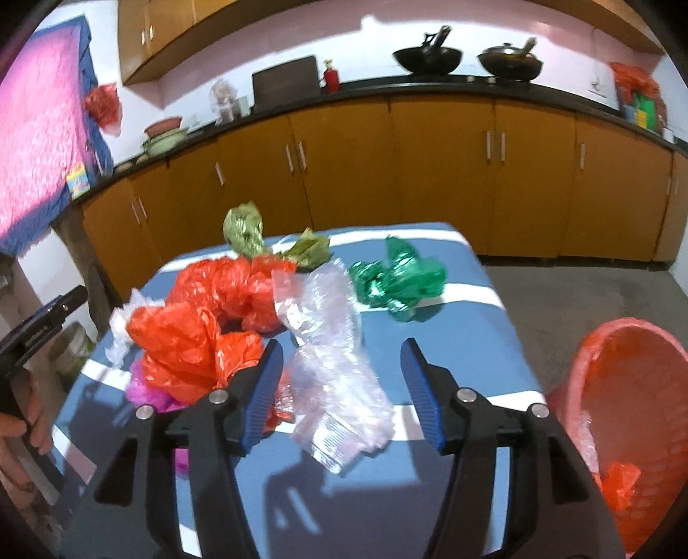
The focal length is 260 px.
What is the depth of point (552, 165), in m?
0.695
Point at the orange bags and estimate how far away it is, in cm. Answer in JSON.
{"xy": [207, 317], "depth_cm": 15.3}
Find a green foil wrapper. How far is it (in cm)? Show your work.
Position in the image: (398, 279)
Edge pixels: (364, 305), (424, 257)
Size in pixels = √((424 - 364)² + (305 - 257)²) = 77 px
Actual size ≈ 7.6 cm
Depth = focal length · actual size / size in pixels = 260 · 7.6 / 77 = 25.7 cm
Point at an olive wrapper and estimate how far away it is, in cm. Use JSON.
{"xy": [245, 227], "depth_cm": 34.3}
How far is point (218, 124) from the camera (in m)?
1.304
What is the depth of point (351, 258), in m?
0.341
